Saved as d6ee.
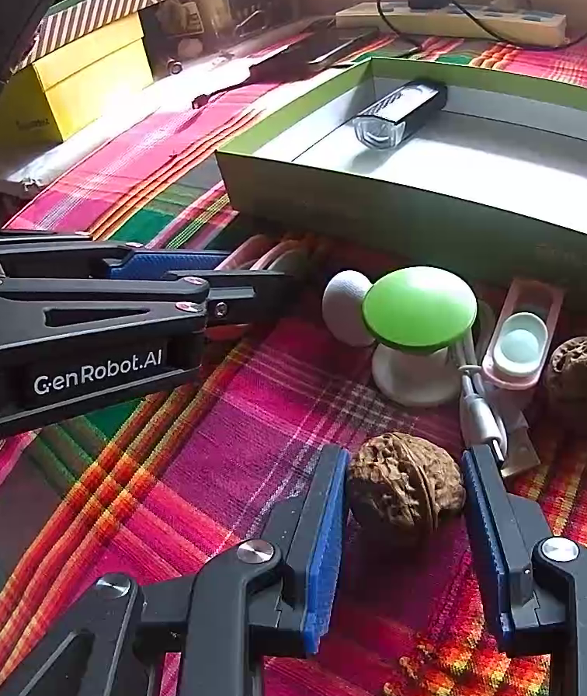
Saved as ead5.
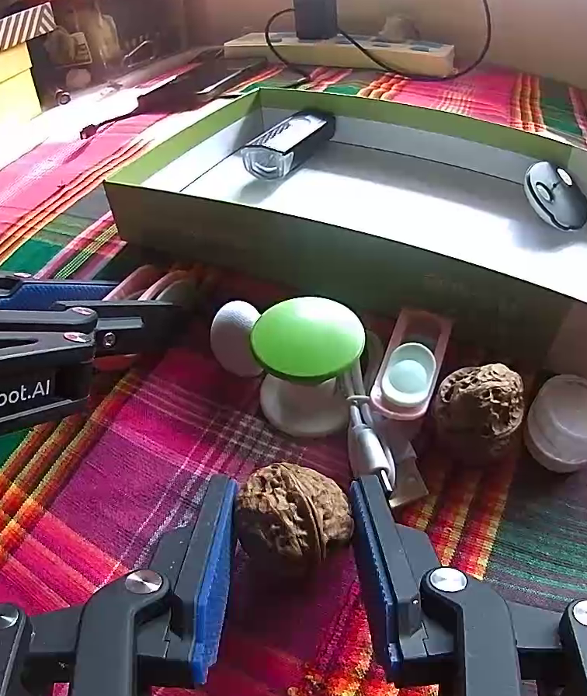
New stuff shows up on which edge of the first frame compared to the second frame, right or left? Left.
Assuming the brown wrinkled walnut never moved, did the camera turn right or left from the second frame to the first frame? Left.
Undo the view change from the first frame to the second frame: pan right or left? Left.
